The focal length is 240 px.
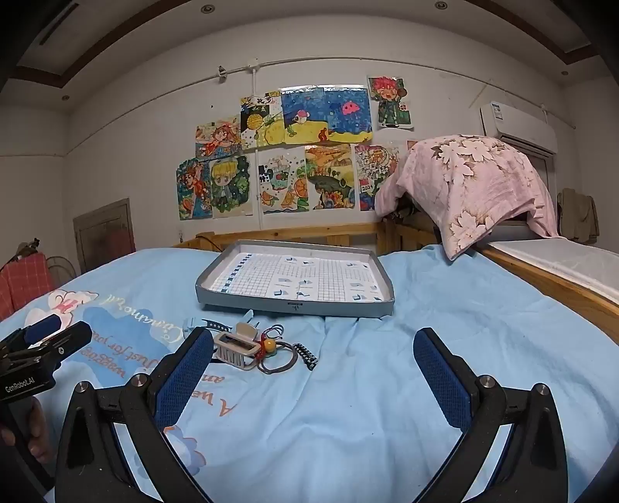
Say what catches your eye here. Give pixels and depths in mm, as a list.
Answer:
- wooden headboard [286,233]: 1287 mm

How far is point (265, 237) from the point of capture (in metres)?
1.30

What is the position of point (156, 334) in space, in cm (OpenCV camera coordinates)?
(-24.7, 11.7, 30.9)

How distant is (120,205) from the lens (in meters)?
1.32

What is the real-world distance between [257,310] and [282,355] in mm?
114

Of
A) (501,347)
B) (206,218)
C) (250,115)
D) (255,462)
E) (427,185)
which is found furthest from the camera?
(206,218)

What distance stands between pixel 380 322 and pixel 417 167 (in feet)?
1.79

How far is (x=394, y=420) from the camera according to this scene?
173 mm

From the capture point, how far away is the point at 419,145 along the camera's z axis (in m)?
0.66

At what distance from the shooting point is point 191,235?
53.35 inches

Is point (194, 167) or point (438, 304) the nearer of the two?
point (438, 304)

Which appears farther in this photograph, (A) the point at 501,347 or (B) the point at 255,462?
(A) the point at 501,347

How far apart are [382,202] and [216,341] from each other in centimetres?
102.2

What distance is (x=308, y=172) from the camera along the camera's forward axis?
1245mm

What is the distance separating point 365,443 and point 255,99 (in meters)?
1.53

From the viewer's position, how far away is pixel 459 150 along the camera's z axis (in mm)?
526

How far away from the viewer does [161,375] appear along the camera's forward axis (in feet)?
0.21

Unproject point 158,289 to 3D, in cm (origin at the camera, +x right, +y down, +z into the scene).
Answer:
(-30.4, 5.8, 40.1)
